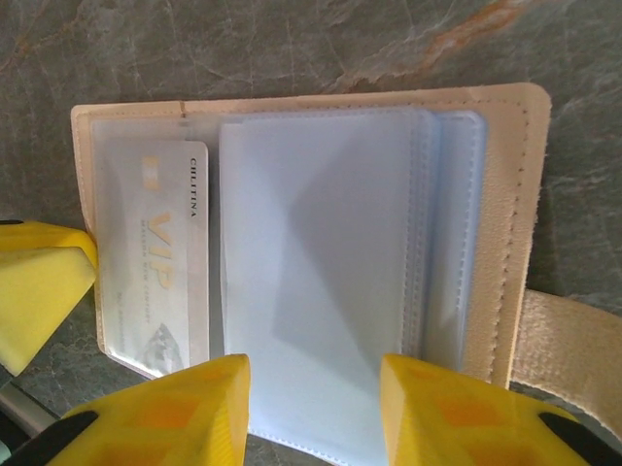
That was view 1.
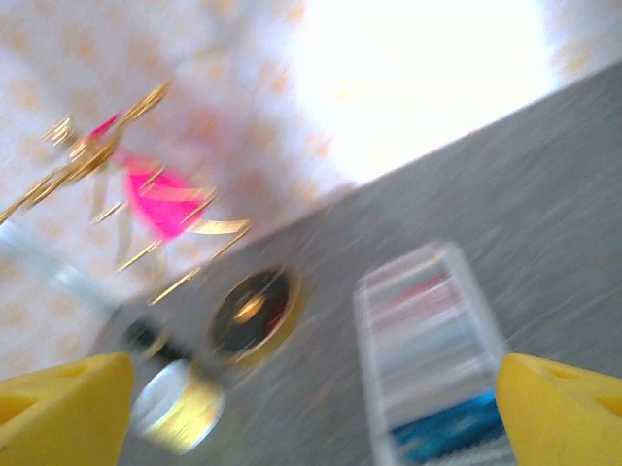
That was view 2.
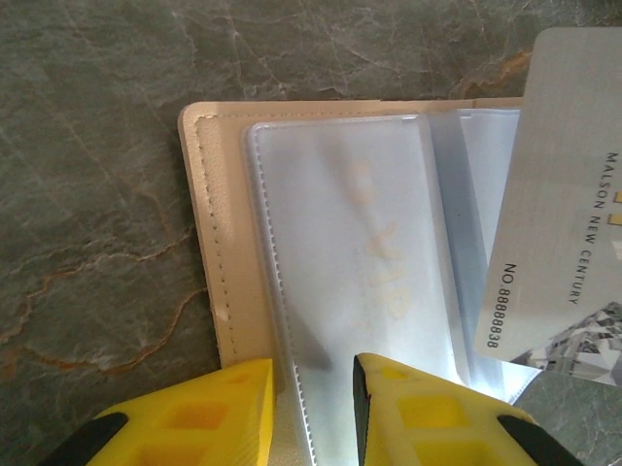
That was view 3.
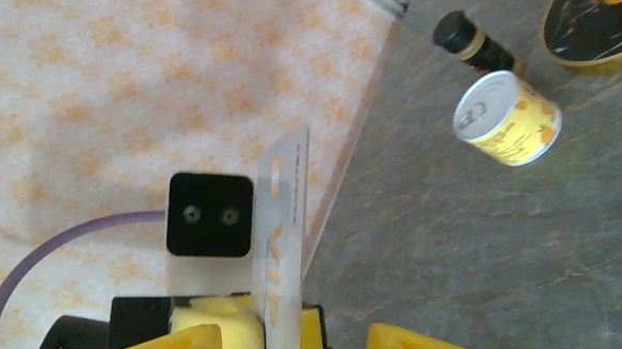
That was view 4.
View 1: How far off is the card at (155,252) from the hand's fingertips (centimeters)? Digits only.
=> 7
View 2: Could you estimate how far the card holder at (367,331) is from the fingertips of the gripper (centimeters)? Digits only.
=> 26
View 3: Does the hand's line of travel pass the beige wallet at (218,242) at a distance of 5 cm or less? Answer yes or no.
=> yes
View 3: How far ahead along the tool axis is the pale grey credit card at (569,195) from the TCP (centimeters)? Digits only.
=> 2
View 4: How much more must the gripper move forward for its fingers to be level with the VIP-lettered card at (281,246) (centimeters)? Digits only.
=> 2
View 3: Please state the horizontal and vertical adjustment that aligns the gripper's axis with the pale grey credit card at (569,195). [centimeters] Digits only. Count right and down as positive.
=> 6, -4
